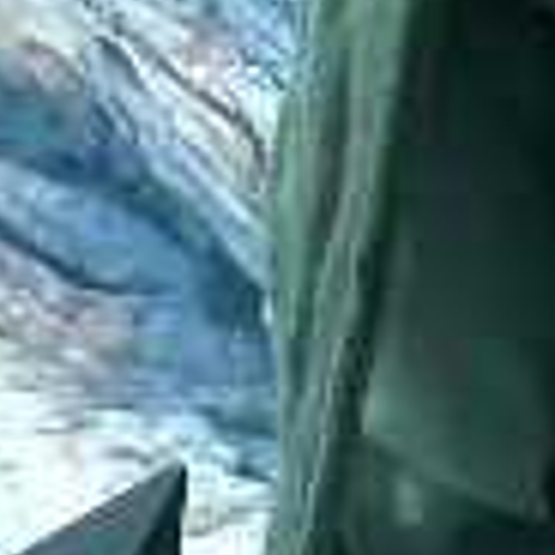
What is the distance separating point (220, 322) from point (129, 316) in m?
0.022

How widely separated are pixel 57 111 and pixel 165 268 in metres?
0.054

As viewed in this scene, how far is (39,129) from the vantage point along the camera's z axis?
1.227 feet

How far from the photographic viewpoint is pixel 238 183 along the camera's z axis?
1.181ft

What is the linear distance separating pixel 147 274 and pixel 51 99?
5.7 cm

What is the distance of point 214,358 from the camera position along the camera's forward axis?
0.344 metres

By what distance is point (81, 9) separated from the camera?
385mm

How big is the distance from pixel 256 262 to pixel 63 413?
0.058m

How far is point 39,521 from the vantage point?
330 mm

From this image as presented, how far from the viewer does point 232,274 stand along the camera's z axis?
1.151 feet

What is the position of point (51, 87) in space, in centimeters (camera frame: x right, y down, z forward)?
(-5.9, -4.9, 37.8)

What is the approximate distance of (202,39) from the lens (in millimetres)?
376

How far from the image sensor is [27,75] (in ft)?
1.247

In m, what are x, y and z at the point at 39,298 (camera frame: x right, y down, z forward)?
(-0.058, 0.005, 0.355)

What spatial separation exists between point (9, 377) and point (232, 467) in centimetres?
5.9

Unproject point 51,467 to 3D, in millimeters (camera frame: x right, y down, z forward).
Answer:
(-52, 44, 336)

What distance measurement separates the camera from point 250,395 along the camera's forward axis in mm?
339
